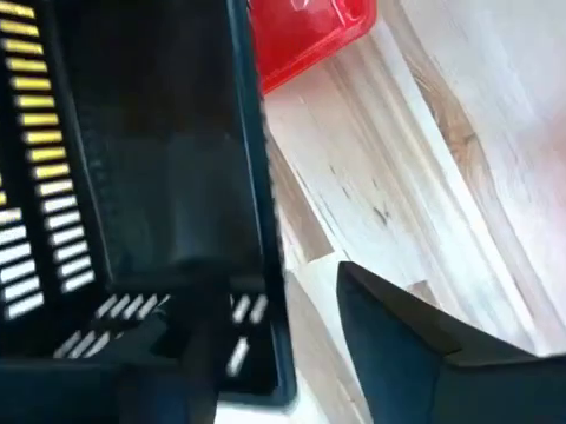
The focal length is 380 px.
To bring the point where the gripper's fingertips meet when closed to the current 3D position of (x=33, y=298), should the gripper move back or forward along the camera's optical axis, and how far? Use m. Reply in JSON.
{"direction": "forward", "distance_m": 0.029}

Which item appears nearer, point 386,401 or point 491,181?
point 386,401

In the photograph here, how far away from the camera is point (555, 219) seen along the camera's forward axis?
225mm

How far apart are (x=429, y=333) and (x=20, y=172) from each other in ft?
0.495

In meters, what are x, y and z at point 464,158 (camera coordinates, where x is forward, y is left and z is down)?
(0.228, -0.104, -0.031)

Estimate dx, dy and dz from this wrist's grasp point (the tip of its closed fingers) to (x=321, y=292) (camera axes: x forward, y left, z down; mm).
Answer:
(162, -25, 37)

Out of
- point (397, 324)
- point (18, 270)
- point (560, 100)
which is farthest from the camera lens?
point (560, 100)

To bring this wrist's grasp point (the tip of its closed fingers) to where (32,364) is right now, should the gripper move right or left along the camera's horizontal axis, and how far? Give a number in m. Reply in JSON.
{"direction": "left", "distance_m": 0.025}

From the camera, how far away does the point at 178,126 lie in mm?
152

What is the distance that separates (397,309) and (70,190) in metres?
0.144

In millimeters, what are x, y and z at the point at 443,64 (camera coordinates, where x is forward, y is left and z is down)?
(218, -89, -82)

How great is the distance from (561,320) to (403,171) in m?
0.129

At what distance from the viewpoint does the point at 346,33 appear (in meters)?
0.165

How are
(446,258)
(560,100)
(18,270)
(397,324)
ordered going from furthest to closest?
(446,258) → (560,100) → (18,270) → (397,324)

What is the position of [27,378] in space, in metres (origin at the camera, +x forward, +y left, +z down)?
(0.033, 0.024, 0.015)

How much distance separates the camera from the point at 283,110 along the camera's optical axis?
0.245m

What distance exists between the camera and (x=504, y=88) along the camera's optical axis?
21.5 cm

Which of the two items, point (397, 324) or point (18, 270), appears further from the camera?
point (18, 270)

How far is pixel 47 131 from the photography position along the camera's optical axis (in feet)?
0.495

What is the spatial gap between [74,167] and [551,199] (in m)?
0.249

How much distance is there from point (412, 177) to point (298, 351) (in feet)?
0.496

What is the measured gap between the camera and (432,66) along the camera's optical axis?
0.721ft

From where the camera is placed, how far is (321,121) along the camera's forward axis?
0.793 ft

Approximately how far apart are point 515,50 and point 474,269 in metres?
0.125

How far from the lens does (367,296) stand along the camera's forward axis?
8.5 cm

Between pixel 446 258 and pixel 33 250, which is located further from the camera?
pixel 446 258

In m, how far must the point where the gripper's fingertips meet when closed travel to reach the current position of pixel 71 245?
0.103
